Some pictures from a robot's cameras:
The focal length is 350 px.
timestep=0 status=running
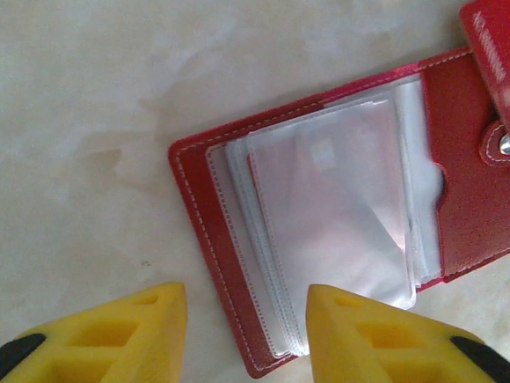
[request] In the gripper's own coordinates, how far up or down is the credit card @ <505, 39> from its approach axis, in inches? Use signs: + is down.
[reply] -2.4
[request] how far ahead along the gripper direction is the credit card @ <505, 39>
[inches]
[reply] 2.5
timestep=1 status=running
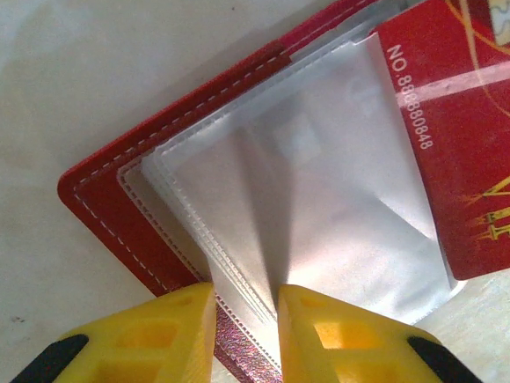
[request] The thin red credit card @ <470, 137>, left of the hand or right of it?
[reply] right
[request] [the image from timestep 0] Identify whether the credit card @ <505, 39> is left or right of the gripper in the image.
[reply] right
